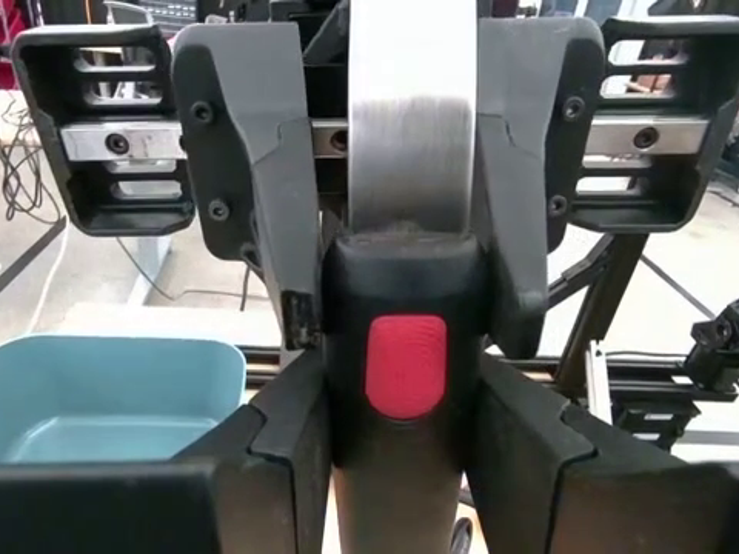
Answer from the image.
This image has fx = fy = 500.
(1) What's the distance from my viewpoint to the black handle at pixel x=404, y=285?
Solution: approx. 7 cm
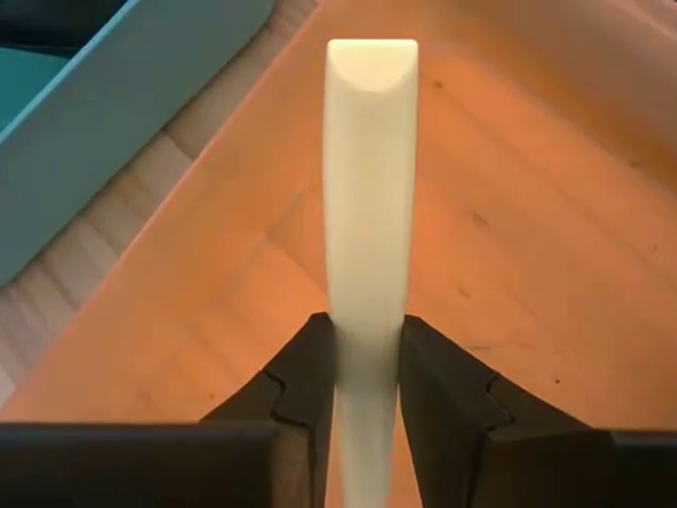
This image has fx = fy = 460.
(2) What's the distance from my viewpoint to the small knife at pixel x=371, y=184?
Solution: approx. 9 cm
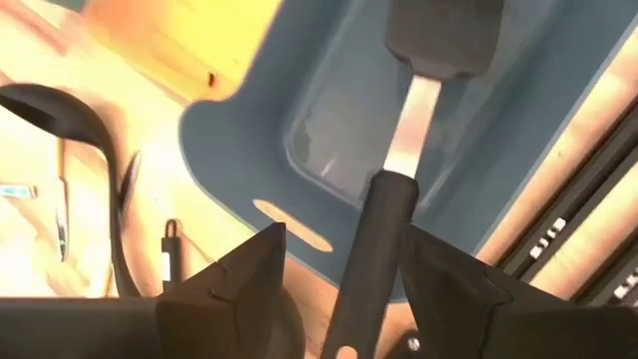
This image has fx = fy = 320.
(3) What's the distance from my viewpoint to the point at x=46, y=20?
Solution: approx. 40 cm
